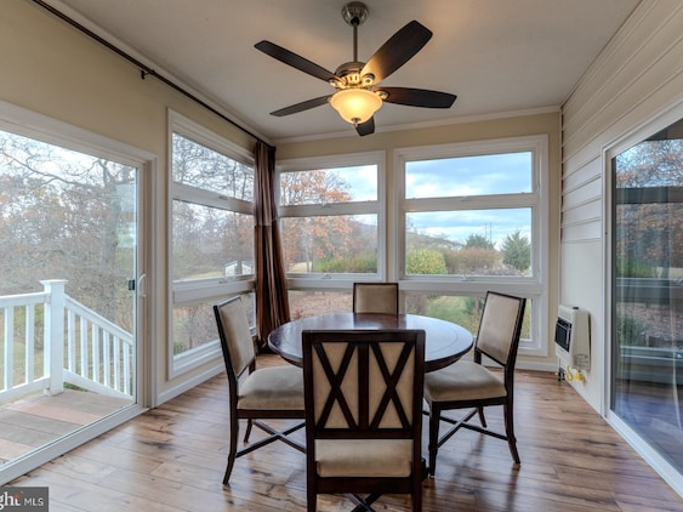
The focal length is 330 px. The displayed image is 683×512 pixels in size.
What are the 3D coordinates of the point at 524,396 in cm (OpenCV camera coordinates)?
(157, 119, 279)

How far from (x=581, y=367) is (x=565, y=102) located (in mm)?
2435

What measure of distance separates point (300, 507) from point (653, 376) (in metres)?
2.14

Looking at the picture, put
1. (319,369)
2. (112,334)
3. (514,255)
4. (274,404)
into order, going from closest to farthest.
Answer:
(319,369)
(274,404)
(112,334)
(514,255)

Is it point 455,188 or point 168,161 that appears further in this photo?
point 455,188

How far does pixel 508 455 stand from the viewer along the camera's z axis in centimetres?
198

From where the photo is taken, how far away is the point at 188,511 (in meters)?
1.62

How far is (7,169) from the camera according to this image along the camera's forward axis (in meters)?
1.87

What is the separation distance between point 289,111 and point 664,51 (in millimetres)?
2166

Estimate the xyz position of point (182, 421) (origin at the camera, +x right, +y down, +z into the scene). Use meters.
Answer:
(-1.16, 1.21, 2.48)

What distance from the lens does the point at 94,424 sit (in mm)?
2291

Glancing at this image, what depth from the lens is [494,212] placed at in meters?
3.55

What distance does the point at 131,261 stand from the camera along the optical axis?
2620 mm

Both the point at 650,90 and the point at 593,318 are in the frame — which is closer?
the point at 650,90

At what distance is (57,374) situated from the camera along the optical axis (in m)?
2.19

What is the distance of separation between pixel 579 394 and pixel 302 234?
3.26m

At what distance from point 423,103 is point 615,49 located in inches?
54.6

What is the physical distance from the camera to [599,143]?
2.45 m

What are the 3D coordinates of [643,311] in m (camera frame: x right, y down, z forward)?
(1.87, 0.34, 2.00)

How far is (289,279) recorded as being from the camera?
14.0 feet

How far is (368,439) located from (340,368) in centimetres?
32

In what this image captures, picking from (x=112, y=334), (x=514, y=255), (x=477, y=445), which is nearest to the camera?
(x=477, y=445)

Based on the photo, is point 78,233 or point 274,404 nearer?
point 274,404
